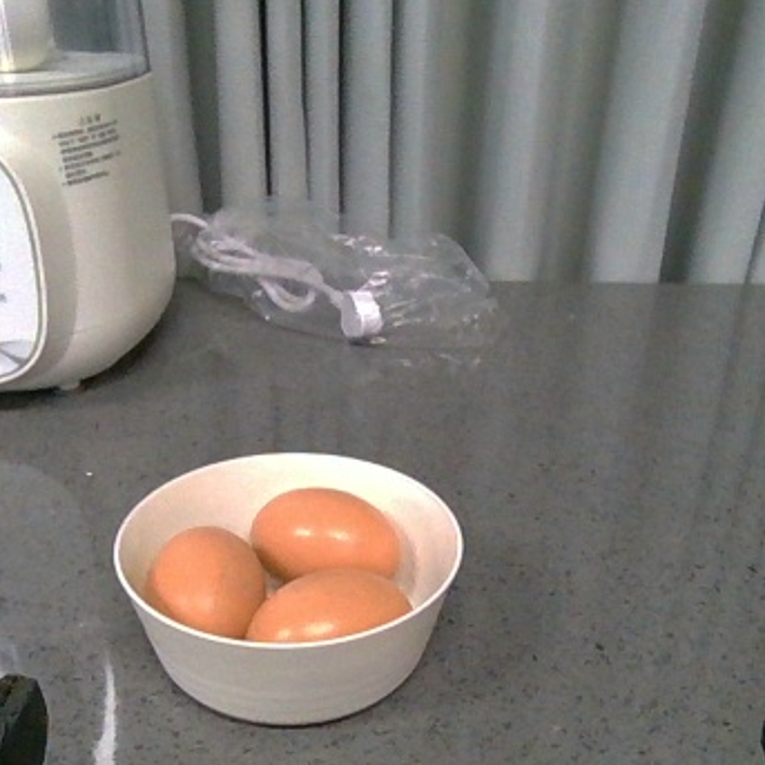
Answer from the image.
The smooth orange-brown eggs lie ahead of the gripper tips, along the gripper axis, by 199 millimeters.
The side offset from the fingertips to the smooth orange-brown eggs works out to 6 millimeters left.
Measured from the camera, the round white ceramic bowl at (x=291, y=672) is 271 millimeters away.
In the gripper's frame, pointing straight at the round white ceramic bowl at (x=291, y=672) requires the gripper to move down.
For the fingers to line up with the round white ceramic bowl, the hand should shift 16 millimeters left.
